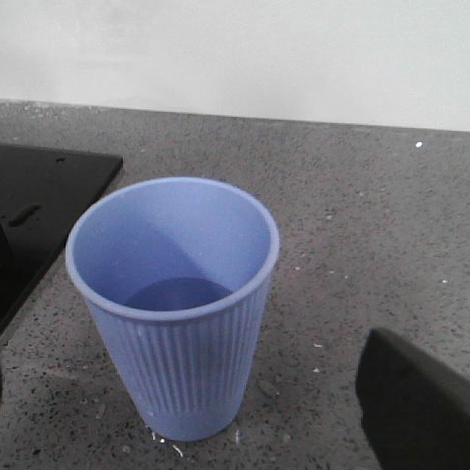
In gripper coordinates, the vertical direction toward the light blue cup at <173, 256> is down.
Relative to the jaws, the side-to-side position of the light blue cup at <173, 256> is 0.5 cm left.
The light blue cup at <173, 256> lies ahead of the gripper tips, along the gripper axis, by 11.9 cm.
